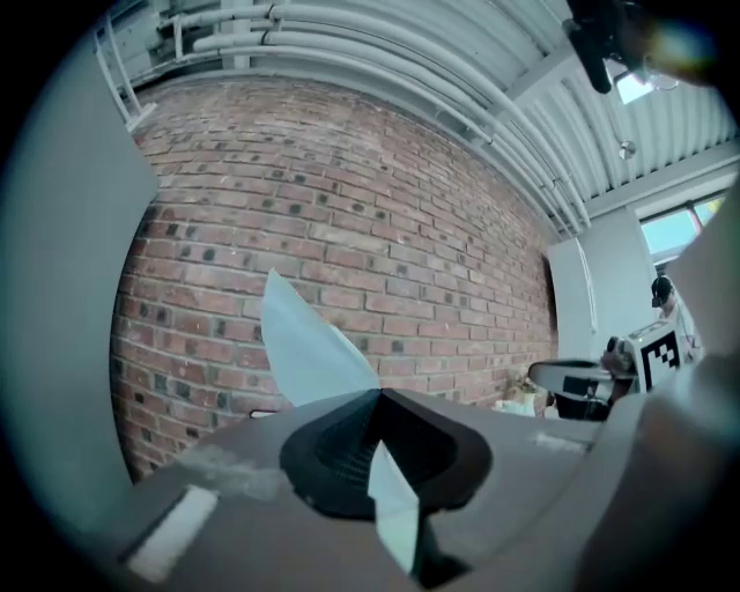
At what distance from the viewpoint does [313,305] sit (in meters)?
0.423

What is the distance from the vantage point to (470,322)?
0.608 metres

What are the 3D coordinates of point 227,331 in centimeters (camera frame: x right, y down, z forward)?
(-34.4, 7.5, 33.8)

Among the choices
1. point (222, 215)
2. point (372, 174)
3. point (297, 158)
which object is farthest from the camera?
point (372, 174)

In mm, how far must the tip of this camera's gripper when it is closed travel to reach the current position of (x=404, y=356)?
404

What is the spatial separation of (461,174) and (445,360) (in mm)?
960

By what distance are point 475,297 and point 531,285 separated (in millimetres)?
635

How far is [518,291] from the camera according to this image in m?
0.791

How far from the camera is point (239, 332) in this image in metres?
0.349

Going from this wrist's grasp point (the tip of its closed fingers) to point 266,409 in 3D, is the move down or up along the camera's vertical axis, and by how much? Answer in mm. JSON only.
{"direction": "down", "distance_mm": 211}

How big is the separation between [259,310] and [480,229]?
0.941m

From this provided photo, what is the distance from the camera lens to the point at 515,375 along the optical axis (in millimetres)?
650

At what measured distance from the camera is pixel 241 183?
38.7 centimetres

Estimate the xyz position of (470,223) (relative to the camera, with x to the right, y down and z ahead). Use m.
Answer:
(0.447, -0.351, 0.710)

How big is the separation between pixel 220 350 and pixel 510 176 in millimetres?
2050

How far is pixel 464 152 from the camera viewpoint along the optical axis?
867 mm

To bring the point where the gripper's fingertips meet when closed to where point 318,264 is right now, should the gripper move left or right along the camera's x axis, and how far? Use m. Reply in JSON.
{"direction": "left", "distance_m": 0.151}

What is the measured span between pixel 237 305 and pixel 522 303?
4.009 ft

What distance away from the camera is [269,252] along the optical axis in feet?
1.316

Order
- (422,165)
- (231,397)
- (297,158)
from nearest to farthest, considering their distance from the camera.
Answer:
(231,397)
(297,158)
(422,165)

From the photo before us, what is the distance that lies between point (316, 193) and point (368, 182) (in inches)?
7.61

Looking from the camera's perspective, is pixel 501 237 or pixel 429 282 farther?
pixel 501 237

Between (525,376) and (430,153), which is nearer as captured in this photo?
(525,376)

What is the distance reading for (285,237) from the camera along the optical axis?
0.420 m

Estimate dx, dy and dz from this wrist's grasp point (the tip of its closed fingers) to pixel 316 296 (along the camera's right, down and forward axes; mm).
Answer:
(-152, -61, 319)

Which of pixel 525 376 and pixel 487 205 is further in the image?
pixel 487 205

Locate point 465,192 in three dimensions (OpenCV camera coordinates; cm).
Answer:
(47.1, -54.7, 74.9)
